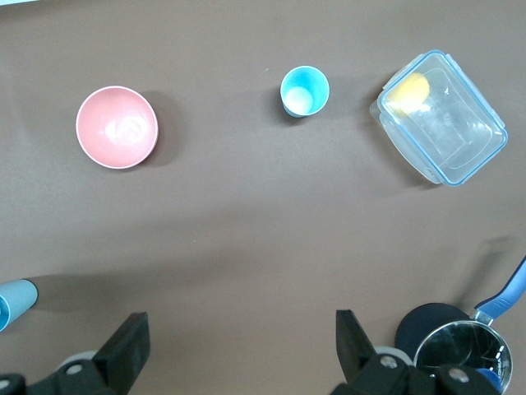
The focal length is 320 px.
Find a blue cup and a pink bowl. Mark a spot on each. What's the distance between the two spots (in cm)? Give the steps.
Blue cup: at (304, 90), depth: about 56.6 cm
Pink bowl: at (117, 129), depth: about 56.3 cm
Offset in the image plane: about 33.9 cm
Depth offset = 56.6 - 56.3 = 0.3 cm
Distance = sqrt(offset in the image plane^2 + depth offset^2) = sqrt(33.9^2 + 0.3^2) = 33.9 cm
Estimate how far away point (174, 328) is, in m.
0.608
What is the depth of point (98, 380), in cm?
9.6
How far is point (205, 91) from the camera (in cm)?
56.9
